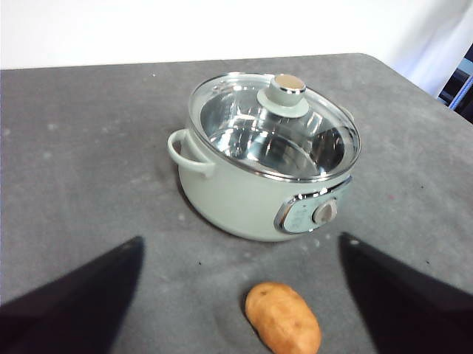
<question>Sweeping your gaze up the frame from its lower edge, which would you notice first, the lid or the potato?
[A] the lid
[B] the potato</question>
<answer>[B]</answer>
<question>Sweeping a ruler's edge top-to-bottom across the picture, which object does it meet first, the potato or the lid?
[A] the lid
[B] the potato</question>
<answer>[A]</answer>
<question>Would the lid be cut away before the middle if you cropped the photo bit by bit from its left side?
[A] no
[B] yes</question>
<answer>[A]</answer>
